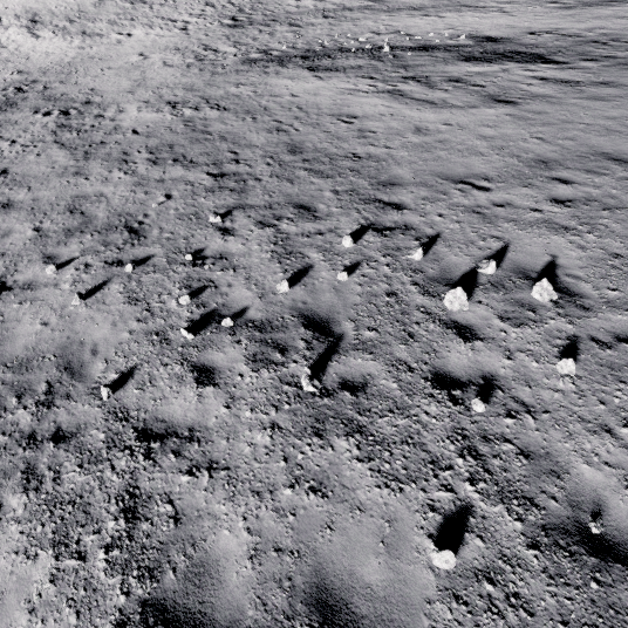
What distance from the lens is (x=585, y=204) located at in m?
7.77

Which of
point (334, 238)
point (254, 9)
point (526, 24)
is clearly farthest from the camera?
point (254, 9)

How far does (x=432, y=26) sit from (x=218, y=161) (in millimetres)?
23566

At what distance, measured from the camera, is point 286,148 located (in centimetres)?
1212

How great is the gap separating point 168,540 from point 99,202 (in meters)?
9.73

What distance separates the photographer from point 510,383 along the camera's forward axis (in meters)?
5.07

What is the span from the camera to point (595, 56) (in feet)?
51.0

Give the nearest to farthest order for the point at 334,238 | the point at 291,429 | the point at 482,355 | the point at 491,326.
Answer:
the point at 291,429
the point at 482,355
the point at 491,326
the point at 334,238

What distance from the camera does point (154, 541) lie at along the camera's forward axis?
444 centimetres

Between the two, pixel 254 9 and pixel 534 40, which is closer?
pixel 534 40

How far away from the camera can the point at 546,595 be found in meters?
3.53

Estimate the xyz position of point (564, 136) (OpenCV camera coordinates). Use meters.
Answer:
(7.40, -5.25, 10.28)

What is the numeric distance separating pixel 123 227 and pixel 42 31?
125 ft

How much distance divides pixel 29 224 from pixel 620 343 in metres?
13.5

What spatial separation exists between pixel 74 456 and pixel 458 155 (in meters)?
11.0

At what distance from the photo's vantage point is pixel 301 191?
32.4ft

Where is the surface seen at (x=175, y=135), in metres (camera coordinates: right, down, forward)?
(-5.24, -6.85, 14.24)

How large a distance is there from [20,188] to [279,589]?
14.0m

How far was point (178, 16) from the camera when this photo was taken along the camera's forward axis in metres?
34.0

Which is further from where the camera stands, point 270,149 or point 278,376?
point 270,149

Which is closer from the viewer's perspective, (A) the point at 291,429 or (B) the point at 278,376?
(A) the point at 291,429

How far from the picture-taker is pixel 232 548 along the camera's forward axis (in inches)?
168

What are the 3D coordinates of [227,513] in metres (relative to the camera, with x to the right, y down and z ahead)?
(-0.96, 2.26, 4.52)
